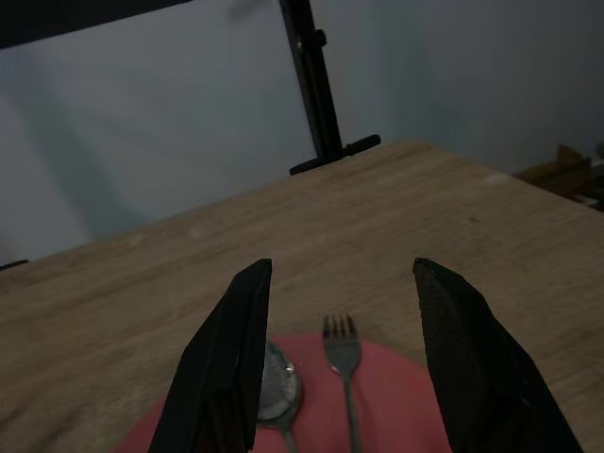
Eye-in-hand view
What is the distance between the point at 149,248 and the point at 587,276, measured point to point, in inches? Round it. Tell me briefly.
The straight-line distance between the point at 149,248 and the point at 587,276 is 17 inches.
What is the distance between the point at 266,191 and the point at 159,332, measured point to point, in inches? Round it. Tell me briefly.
The straight-line distance between the point at 266,191 and the point at 159,332 is 10 inches.
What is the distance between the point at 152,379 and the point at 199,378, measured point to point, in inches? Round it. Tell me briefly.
The straight-line distance between the point at 152,379 and the point at 199,378 is 9 inches.
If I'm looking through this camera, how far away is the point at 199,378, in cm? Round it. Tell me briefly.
The point at 199,378 sits 7 centimeters from the camera.
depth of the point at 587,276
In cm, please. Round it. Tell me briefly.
From where the picture was taken, the point at 587,276 is about 26 centimeters away.
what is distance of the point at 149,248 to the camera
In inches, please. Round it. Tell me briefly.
Relative to the camera, the point at 149,248 sits at a depth of 18 inches.
